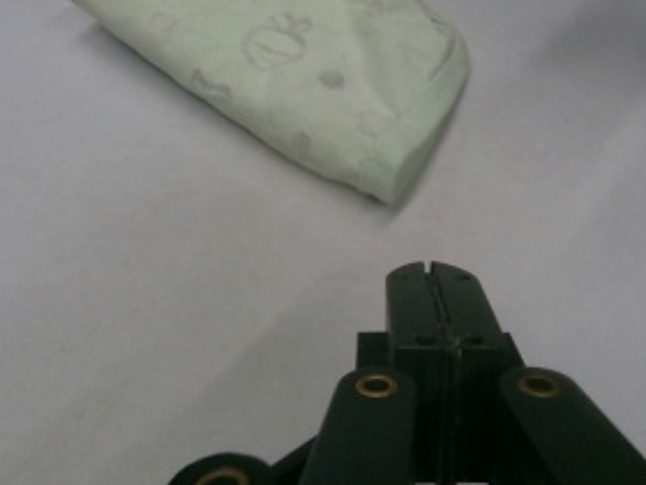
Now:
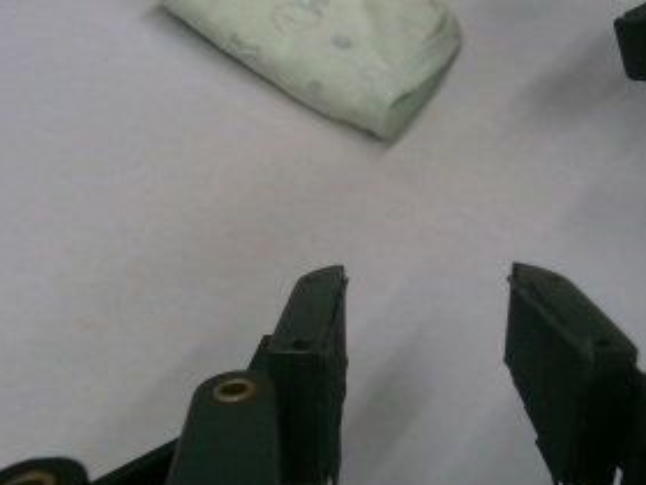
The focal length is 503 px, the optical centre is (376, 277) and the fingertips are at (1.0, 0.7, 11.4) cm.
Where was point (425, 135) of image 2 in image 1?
[438, 196]
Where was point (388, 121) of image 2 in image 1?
[396, 186]
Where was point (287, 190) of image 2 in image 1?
[274, 280]
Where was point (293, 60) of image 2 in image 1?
[273, 105]
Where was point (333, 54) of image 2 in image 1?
[322, 96]
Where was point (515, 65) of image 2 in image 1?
[535, 98]
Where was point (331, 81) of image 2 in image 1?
[321, 135]
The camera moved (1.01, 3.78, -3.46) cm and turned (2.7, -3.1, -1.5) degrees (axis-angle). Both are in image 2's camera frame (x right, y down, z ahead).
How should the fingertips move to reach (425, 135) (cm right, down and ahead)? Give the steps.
Match in image 1: (438, 196)
Lens distortion: small
Corrected for the turn = (438, 196) rotated by (-2.7, 3.1, 1.5) degrees = (467, 222)
Disparity in y = 222 - 135 = 87 px
Pixels from centre = 222 - 277 = -55 px
Depth = (focal length * move down - pixels from centre * move ahead) / disparity = (503 * 3.78 - (-55) * (-3.46)) / 87 = (1901.34 - 190.3) / 87 = 1711.04 / 87 = 19.7 cm
Right of the camera = (x - centre x) * depth / focal length = (425 - 376) * 19.7 / 503 = 1.9 cm
Down from the camera = (y - centre y) * depth / focal length = (135 - 277) * 19.7 / 503 = -5.6 cm
Offset = (right, down, depth) - fingertips = (1.9, -5.6, 19.7) - (1.0, 0.7, 11.4) = (0.9, -6.3, 8.3) cm
Would closing now pinch that exact spot? no
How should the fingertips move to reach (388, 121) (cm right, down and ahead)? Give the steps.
Match in image 1: (396, 186)
Lens distortion: small
Corrected for the turn = (396, 186) rotated by (-2.7, 3.1, 1.5) degrees = (425, 211)
Disparity in y = 211 - 121 = 90 px
Pixels from centre = 211 - 277 = -66 px
Depth = (focal length * move down - pixels from centre * move ahead) / disparity = (503 * 3.78 - (-66) * (-3.46)) / 90 = (1901.34 - 228.36) / 90 = 1672.98 / 90 = 18.6 cm
Right of the camera = (x - centre x) * depth / focal length = (388 - 376) * 18.6 / 503 = 0.4 cm
Down from the camera = (y - centre y) * depth / focal length = (121 - 277) * 18.6 / 503 = -5.8 cm
Offset = (right, down, depth) - fingertips = (0.4, -5.8, 18.6) - (1.0, 0.7, 11.4) = (-0.6, -6.5, 7.2) cm
Would closing now pinch that exact spot? no
